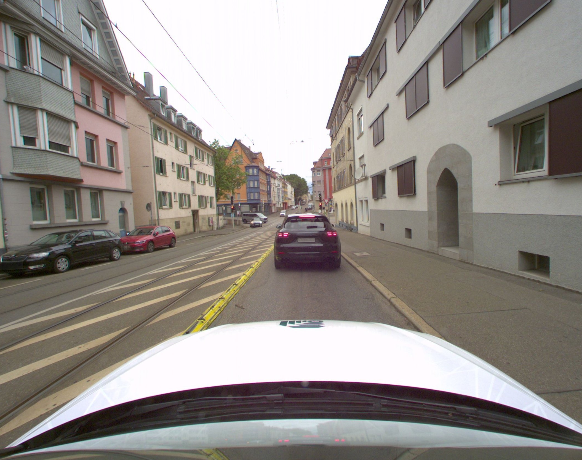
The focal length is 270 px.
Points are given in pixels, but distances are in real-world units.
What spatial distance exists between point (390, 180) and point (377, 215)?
283 centimetres

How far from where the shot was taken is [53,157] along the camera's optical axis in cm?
1273

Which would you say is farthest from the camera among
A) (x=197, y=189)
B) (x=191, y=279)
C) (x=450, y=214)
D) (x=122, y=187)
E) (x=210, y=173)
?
(x=210, y=173)

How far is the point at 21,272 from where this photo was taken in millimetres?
8698

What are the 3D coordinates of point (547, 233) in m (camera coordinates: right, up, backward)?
(4.47, -0.07, -4.54)

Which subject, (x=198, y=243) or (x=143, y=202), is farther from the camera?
(x=143, y=202)

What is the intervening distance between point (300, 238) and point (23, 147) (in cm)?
1334

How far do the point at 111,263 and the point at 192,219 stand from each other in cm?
1955

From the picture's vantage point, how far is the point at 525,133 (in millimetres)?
5456

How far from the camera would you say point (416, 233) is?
9.82 metres

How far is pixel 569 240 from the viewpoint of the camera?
13.7 feet

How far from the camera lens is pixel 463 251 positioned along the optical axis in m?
7.00

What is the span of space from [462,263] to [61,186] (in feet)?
58.4

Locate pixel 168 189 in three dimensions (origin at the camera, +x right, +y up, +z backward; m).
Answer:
(-11.31, 3.69, -24.98)

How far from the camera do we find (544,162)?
4.43 meters

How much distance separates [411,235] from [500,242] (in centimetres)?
473

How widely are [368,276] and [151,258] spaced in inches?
391

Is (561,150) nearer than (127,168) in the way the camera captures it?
Yes

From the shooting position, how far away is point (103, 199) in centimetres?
1680

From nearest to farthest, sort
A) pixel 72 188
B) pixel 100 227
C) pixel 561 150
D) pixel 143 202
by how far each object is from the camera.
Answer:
1. pixel 561 150
2. pixel 72 188
3. pixel 100 227
4. pixel 143 202

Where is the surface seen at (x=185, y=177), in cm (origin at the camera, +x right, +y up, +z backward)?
(-1132, 555, -2883)

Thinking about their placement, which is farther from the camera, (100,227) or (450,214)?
(100,227)

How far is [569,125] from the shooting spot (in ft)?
12.9
